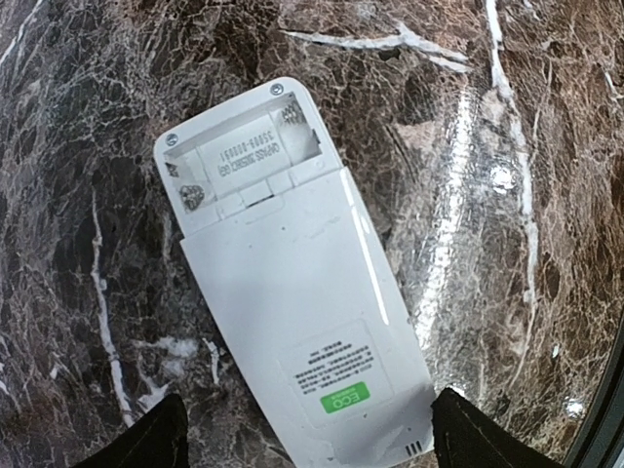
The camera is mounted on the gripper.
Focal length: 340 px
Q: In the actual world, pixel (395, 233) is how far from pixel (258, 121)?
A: 2.3 inches
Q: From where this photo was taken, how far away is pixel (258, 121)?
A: 4.0 inches
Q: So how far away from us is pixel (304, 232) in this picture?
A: 3.7 inches
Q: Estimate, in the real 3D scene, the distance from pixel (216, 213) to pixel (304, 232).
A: 1.0 inches
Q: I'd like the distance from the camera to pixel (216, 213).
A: 3.8 inches
